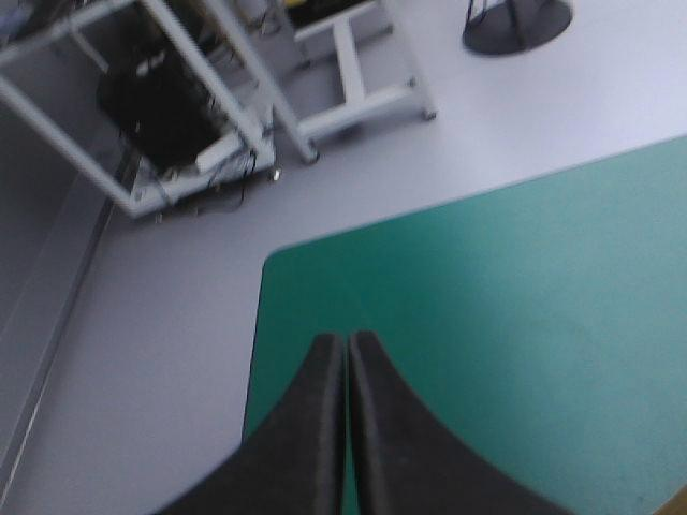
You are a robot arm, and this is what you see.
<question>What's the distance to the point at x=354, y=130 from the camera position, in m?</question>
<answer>~2.69 m</answer>
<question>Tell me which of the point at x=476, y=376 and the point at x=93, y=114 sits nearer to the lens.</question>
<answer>the point at x=476, y=376</answer>
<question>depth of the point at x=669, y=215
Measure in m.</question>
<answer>~0.62 m</answer>
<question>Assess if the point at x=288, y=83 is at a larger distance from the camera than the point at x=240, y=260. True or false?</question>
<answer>true</answer>
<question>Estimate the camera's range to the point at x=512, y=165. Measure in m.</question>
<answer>~2.05 m</answer>
